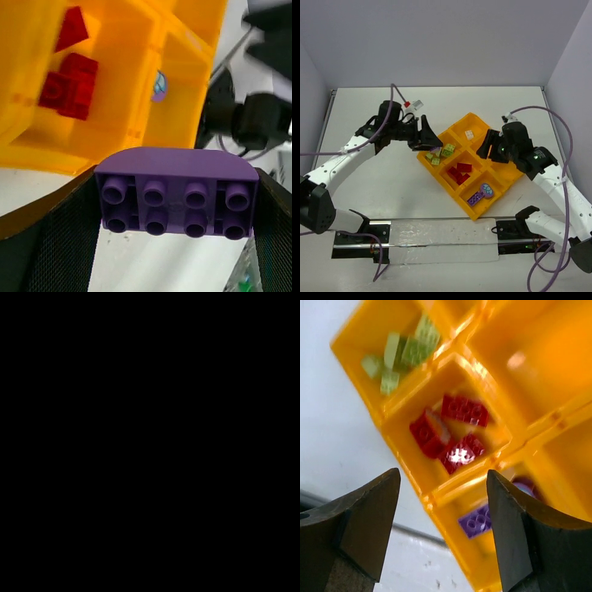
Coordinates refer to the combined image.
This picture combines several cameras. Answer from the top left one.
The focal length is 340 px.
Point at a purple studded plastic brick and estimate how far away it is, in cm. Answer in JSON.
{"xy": [175, 200], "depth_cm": 12.8}
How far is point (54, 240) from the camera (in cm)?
9.2
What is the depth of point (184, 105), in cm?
44.4
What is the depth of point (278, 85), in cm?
84.2
